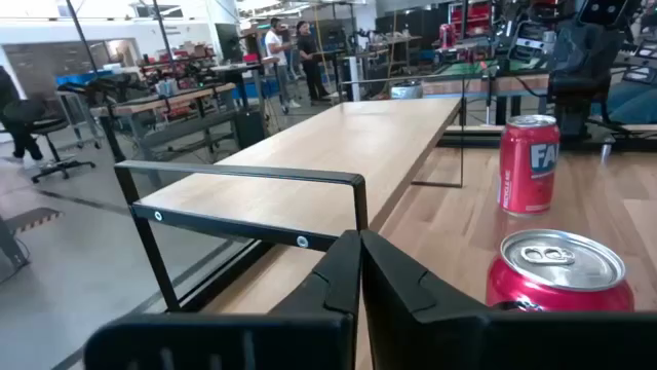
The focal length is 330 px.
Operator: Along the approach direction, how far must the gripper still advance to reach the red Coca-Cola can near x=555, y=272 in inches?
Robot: 1.5
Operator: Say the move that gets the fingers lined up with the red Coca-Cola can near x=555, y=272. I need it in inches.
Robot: right by 3.9; down by 1.5
